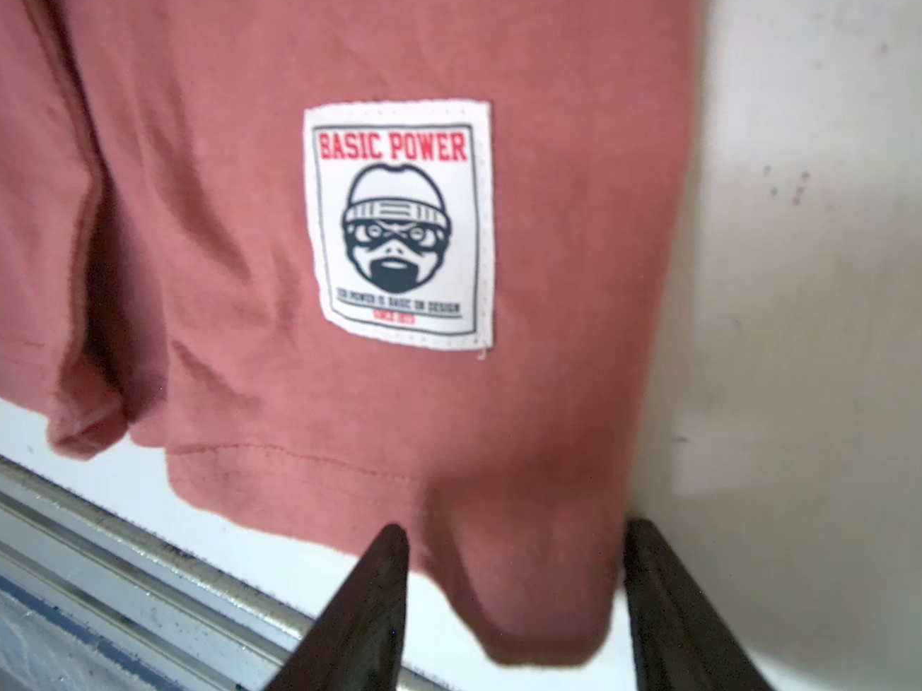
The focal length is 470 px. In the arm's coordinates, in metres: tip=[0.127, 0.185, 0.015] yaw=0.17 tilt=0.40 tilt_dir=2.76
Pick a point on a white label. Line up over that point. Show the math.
White label: pixel (400, 225)
Spot straight below the gripper: (516, 540)
Error right in the picture ≈ -0.022 m
Error up in the picture ≈ 0.060 m
Picture right, in the arm's axes = (cos(yaw), sin(yaw)) = (cos(0.17), sin(0.17)) = (0.986, 0.169)
Picture up, in the arm's axes = (-sin(yaw), cos(yaw)) = (-0.169, 0.986)
Move = error right × picture right + error up × picture up = -0.022 × (0.986, 0.169) + 0.060 × (-0.169, 0.986) = (-0.032, 0.055) m
Goal = tip + move = (0.127, 0.185) + (-0.032, 0.055) = (0.095, 0.240) m
Length of the move = √((-0.032)² + 0.055²) = 0.064 m
Lined up already (within 0.02 m)? 0.064 ≥ 0.02, so no
